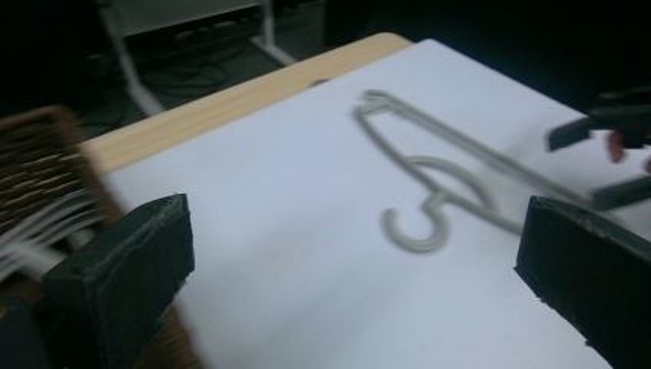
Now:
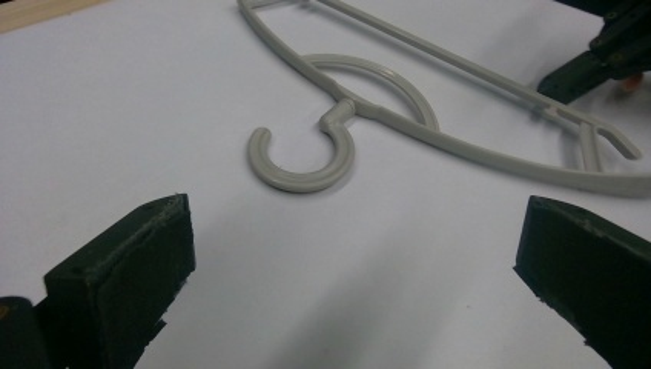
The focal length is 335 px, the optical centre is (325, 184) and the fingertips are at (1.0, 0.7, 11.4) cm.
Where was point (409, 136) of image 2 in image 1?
[482, 217]
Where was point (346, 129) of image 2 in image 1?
[442, 212]
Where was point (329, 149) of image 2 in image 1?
[432, 224]
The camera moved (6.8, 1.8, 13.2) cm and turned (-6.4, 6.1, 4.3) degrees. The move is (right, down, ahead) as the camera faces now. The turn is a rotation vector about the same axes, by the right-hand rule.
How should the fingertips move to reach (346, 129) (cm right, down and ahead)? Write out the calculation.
In image 1: (442, 212)
Lens distortion: small
Without the rotation = (442, 212) rotated by (6.4, -6.1, -4.3) degrees = (403, 167)
Shift in x = 403 - 346 = 57 px
Pixels from centre = 403 - 325 = 78 px
Depth = (focal length * move right - pixels from centre * move ahead) / shift = (335 * 6.8 - 78 * 13.2) / 57 = (2278 - 1029.6) / 57 = 1248.4 / 57 = 21.9 cm
Right of the camera = (x - centre x) * depth / focal length = (346 - 325) * 21.9 / 335 = 1.4 cm
Down from the camera = (y - centre y) * depth / focal length = (129 - 184) * 21.9 / 335 = -3.6 cm
From the fingertips = (right, down, depth) - fingertips = (1.4, -3.6, 21.9) - (1.0, 0.7, 11.4) = (0.4, -4.3, 10.5) cm
Between the fingers? no
